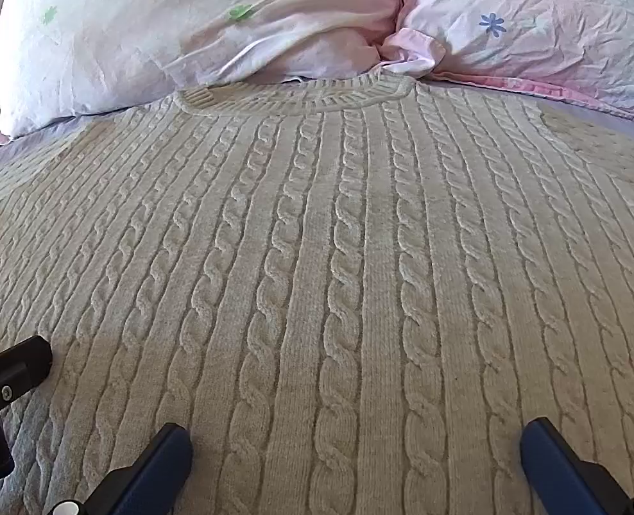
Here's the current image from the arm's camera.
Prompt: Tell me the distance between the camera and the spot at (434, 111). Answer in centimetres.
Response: 27.3

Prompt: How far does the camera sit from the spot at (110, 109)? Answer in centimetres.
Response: 38.1

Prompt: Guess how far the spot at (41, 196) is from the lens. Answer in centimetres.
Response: 24.5

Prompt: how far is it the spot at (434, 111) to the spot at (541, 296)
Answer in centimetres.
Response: 18.6

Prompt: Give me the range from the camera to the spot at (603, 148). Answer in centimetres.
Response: 23.1

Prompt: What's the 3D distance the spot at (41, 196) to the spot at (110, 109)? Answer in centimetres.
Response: 18.2

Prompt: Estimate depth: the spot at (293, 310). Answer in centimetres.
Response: 14.1

